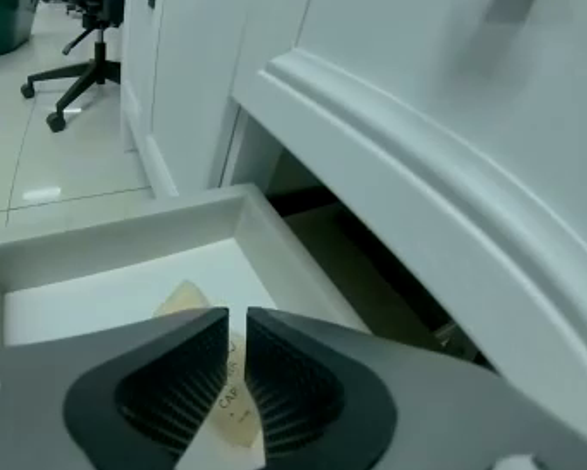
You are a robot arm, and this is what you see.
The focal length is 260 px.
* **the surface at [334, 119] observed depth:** 11 centimeters
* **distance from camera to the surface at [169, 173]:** 33 centimeters
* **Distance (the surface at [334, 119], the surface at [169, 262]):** 16 centimeters
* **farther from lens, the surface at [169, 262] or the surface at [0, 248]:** The surface at [169, 262]
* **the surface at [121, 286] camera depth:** 17 centimeters
